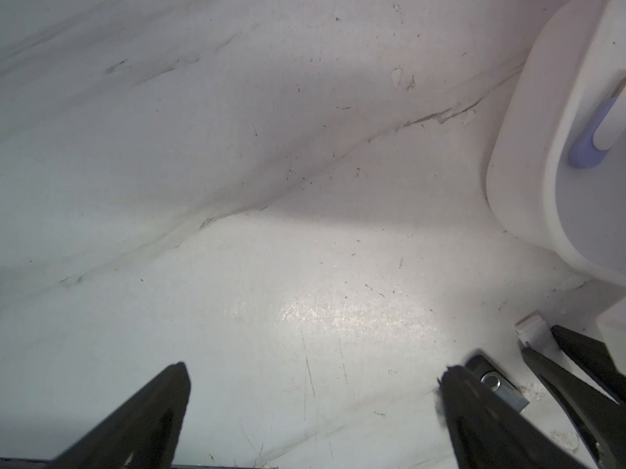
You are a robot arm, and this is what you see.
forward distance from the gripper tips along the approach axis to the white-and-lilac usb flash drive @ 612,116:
120mm
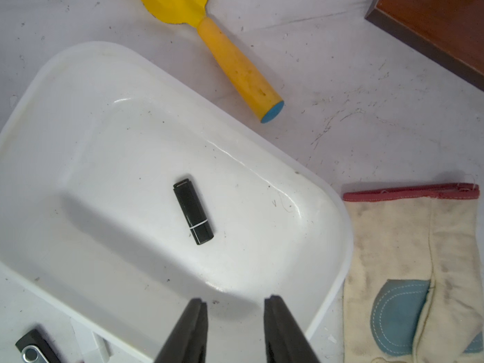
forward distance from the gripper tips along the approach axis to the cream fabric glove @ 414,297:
90mm
